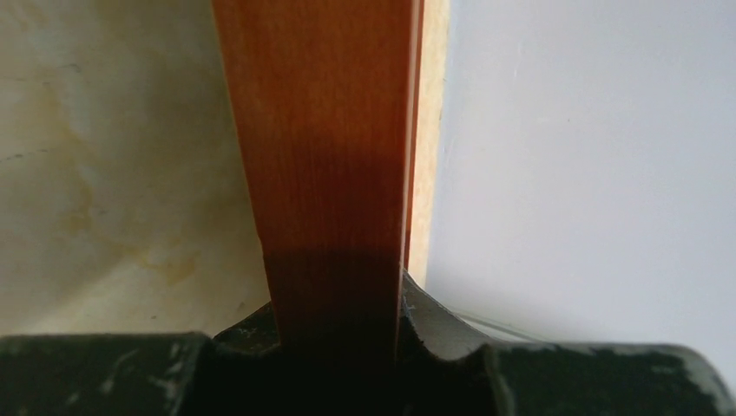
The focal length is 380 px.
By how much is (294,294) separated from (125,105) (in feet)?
0.360

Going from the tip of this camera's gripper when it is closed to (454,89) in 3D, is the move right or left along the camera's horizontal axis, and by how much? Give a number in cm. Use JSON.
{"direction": "right", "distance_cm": 12.4}

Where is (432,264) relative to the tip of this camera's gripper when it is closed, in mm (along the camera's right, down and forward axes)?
(125, 82, 561)

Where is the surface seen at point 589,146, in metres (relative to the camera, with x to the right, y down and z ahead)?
(0.289, -0.083, 0.487)

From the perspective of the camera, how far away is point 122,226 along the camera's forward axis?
138 millimetres

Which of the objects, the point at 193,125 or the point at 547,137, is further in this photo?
the point at 547,137

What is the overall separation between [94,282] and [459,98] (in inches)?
19.28

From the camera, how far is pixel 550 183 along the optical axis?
534mm

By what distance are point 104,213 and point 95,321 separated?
0.137ft

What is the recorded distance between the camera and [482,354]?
0.034 metres

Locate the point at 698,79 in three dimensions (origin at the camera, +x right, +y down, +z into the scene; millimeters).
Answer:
(359, -143, 404)

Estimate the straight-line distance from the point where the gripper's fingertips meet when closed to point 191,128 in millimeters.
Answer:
90

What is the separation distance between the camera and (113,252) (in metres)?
0.138

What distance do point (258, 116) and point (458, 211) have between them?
1.971ft

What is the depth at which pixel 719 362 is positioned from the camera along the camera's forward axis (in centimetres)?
56.1

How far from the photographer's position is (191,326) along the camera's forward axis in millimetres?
188

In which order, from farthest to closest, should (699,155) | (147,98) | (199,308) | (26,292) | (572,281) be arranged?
(572,281), (699,155), (199,308), (147,98), (26,292)

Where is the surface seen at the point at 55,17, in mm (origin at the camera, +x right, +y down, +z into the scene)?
(-88, -54, 104)

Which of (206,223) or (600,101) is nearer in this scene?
(206,223)

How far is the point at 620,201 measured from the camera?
505 millimetres

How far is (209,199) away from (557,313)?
643 mm

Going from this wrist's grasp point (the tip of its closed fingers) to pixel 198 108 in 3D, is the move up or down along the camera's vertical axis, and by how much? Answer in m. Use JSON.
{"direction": "up", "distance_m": 0.064}

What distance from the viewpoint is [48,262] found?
0.386ft

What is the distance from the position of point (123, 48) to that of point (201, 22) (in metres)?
0.038

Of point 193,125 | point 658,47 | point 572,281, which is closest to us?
point 193,125

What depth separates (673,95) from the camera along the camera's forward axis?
421 mm

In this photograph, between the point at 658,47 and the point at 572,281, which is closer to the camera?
the point at 658,47
